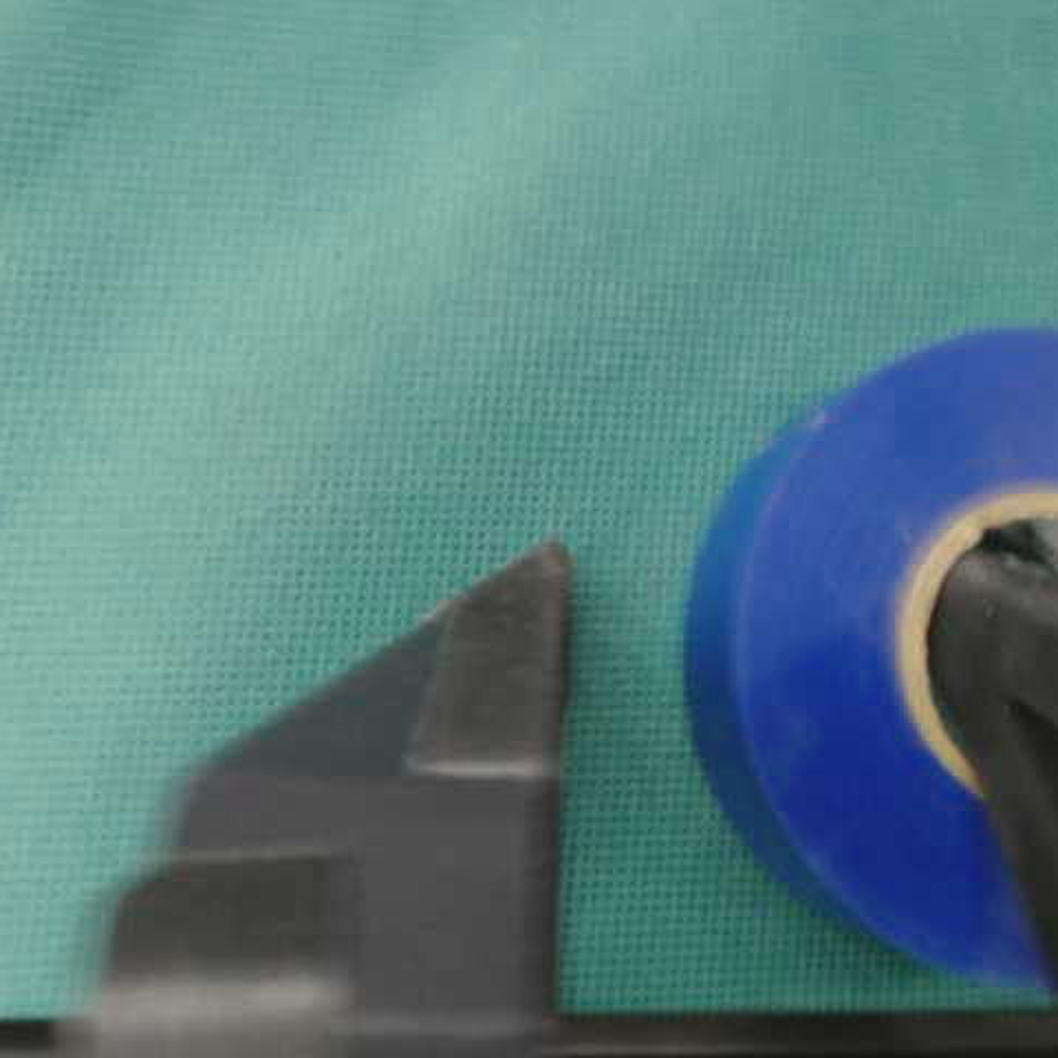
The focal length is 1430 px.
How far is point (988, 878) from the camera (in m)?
0.154
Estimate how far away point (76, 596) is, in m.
0.159
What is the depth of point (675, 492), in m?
0.171
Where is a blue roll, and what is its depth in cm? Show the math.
Location: (992, 428)
Endpoints: (825, 906), (1018, 331)
Span in pixels = √((1018 - 825)² + (906 - 331)²) = 607 px
Actual span ≈ 6.7 cm
Depth = focal length · actual span / span in pixels = 1430 · 6.7 / 607 = 15.8 cm
